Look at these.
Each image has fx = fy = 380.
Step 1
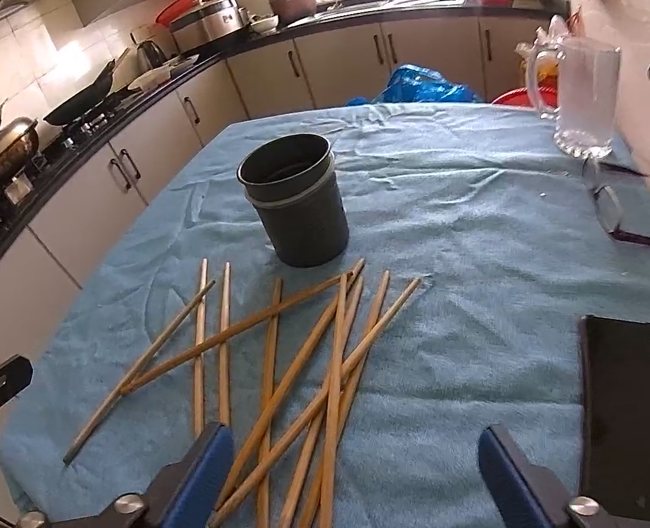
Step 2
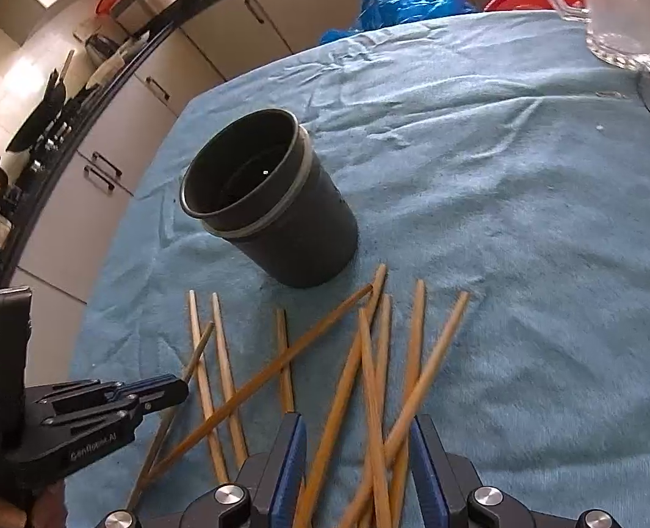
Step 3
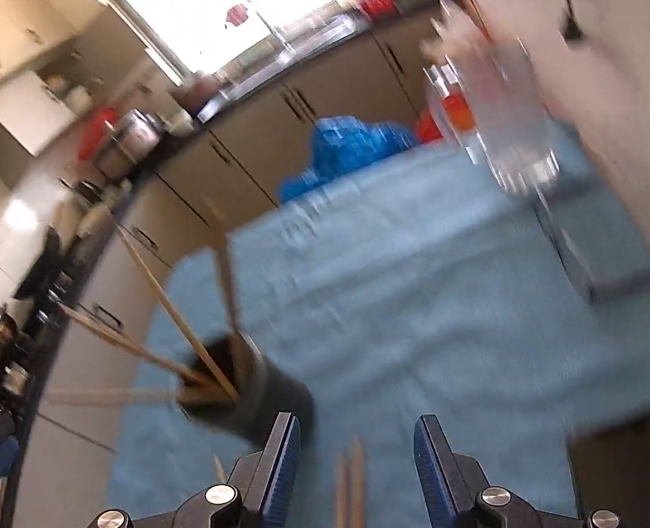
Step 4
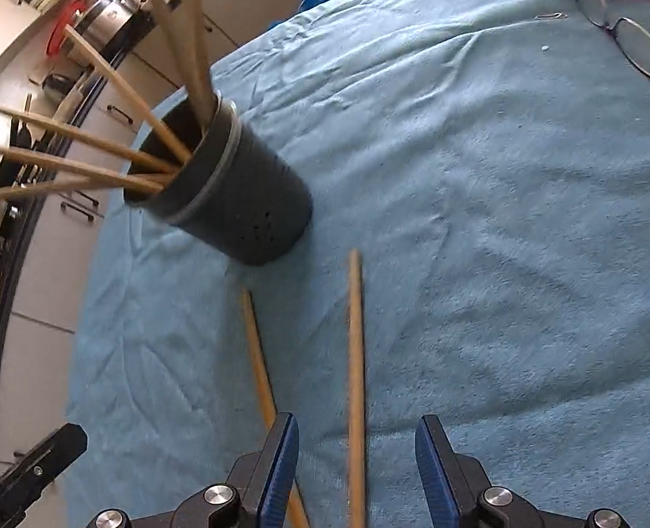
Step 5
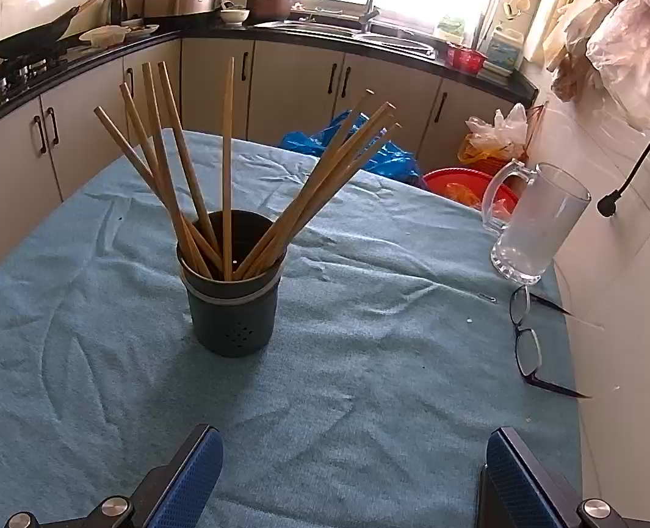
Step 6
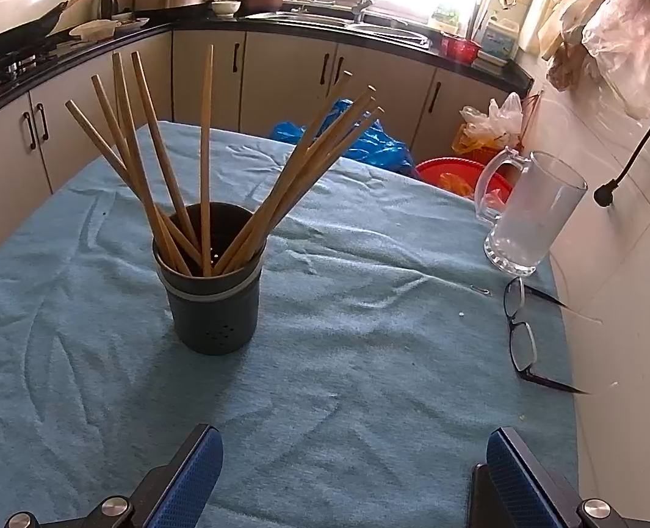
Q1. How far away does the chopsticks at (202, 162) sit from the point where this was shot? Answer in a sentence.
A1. The distance from the camera to the chopsticks at (202, 162) is 270 mm.

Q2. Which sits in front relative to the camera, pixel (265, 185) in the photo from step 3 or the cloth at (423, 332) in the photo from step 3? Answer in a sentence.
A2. Pixel (265, 185) in the photo from step 3 and the cloth at (423, 332) in the photo from step 3 differ in depth, and the closer of them is the cloth at (423, 332) in the photo from step 3.

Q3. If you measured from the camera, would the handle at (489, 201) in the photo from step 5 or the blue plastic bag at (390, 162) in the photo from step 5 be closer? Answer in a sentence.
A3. Measured from the camera, the closer of the handle at (489, 201) in the photo from step 5 and the blue plastic bag at (390, 162) in the photo from step 5 is the handle.

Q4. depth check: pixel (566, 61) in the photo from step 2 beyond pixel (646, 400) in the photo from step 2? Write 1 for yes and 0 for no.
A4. 1

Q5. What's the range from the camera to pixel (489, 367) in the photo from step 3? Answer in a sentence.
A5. Pixel (489, 367) in the photo from step 3 is at a depth of 265 mm.

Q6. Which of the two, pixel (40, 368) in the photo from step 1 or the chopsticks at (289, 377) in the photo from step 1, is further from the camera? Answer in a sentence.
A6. Between pixel (40, 368) in the photo from step 1 and the chopsticks at (289, 377) in the photo from step 1, the greater distance from the camera belongs to pixel (40, 368) in the photo from step 1.

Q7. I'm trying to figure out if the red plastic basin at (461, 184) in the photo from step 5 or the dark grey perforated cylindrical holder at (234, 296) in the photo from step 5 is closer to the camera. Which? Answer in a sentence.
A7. In the comparison between the red plastic basin at (461, 184) in the photo from step 5 and the dark grey perforated cylindrical holder at (234, 296) in the photo from step 5, the closer to the camera is the dark grey perforated cylindrical holder.

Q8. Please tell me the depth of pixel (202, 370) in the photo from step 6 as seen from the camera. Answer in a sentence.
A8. The estimated depth of pixel (202, 370) in the photo from step 6 from the camera is 288 mm.

